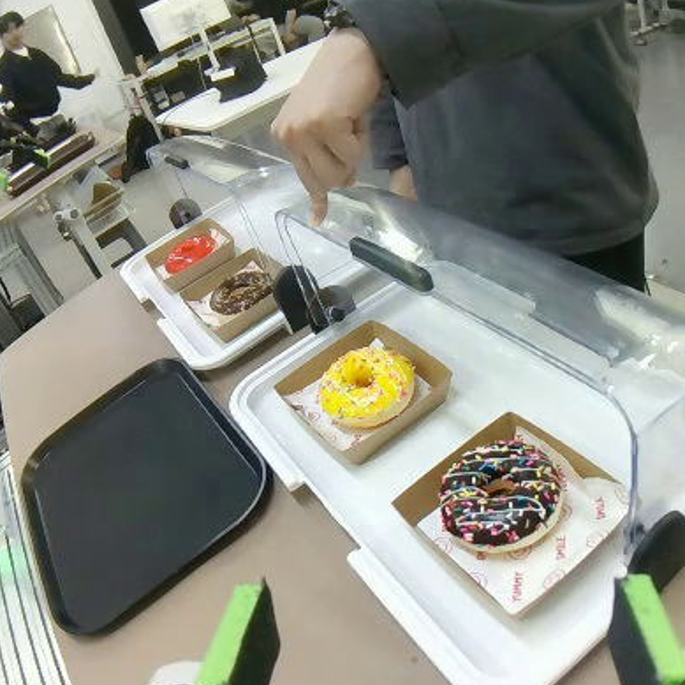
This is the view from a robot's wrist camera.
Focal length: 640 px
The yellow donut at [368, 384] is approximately 90 mm in width.
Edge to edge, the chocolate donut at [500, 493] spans 89 mm.
